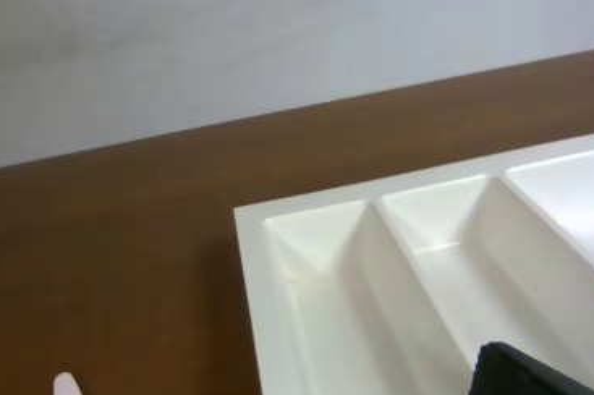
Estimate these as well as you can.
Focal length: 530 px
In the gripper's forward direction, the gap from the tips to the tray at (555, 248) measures 0.169 meters.
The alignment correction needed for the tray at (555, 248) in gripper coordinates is 0.178 meters to the right and 0.082 meters down.
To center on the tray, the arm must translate right.
